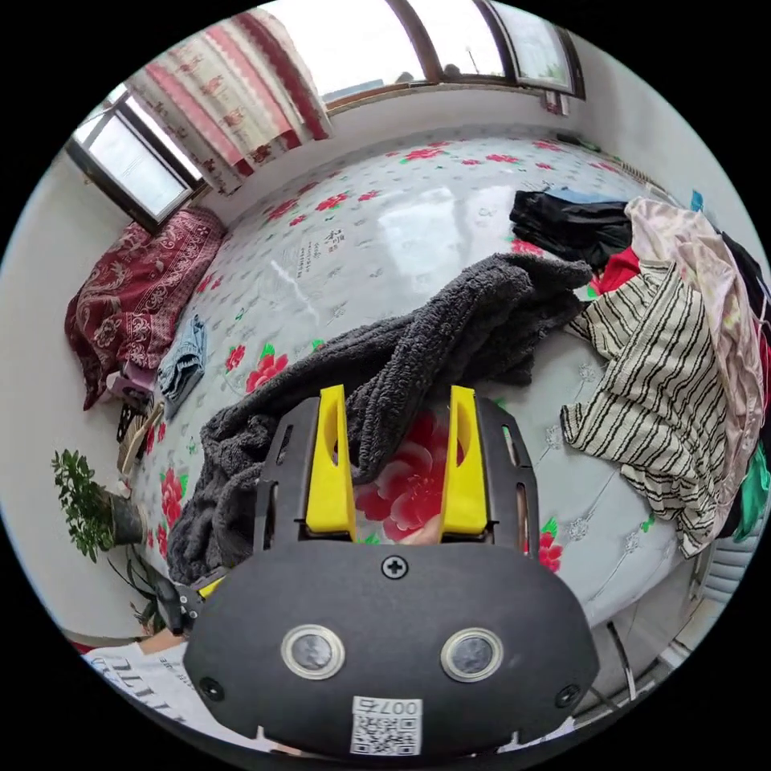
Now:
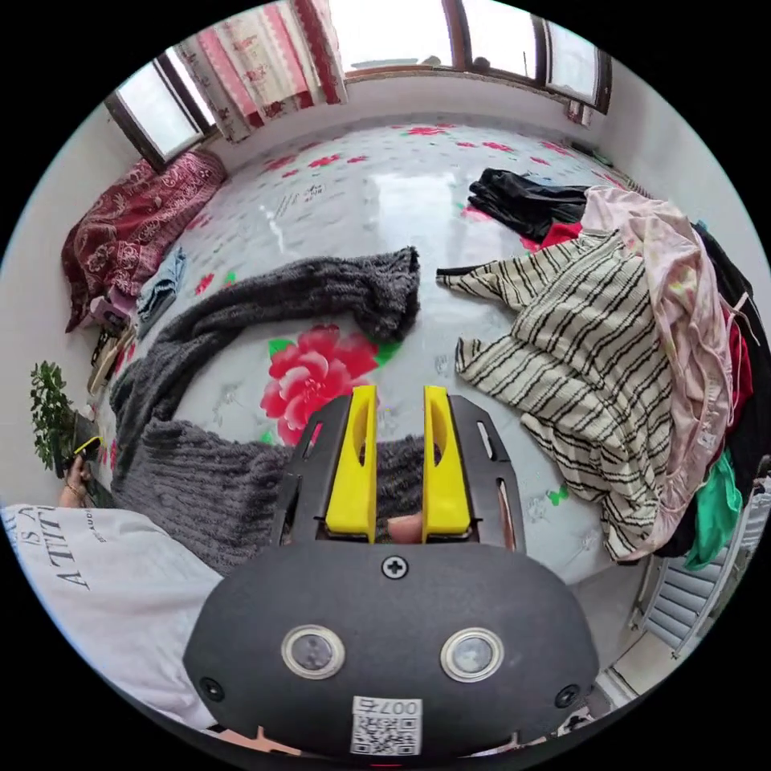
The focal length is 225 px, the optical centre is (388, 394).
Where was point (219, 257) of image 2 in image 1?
[245, 324]
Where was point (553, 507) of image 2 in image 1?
[644, 534]
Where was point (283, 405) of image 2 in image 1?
[386, 506]
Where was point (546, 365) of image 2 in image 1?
[639, 418]
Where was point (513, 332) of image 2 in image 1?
[607, 386]
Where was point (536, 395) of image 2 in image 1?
[633, 448]
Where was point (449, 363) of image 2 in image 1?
[556, 432]
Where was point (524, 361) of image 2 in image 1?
[620, 415]
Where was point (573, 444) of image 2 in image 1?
[661, 481]
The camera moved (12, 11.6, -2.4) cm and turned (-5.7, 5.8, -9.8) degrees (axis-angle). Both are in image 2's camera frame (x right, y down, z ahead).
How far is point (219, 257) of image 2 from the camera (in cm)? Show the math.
Same point in image 1: (245, 324)
Lens distortion: too large to triangulate
Depth by eye ≈ 56.4 cm
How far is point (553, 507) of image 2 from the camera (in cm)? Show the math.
Same point in image 1: (644, 534)
Lens distortion: too large to triangulate
Depth by eye ≈ 25.4 cm
